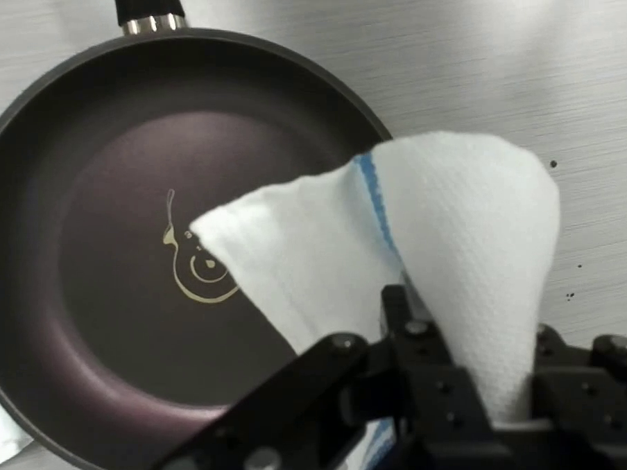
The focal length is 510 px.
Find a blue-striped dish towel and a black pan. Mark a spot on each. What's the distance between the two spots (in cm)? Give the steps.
Blue-striped dish towel: at (433, 212), depth: about 13.5 cm
Black pan: at (122, 342), depth: about 39.4 cm
Offset across the image: about 21.4 cm
Depth offset = 39.4 - 13.5 = 25.9 cm
Total distance = sqrt(offset across the image^2 + depth offset^2) = sqrt(21.4^2 + 25.9^2) = 33.6 cm
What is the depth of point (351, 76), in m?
0.401
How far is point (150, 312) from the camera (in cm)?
39.5
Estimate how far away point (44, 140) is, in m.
0.363
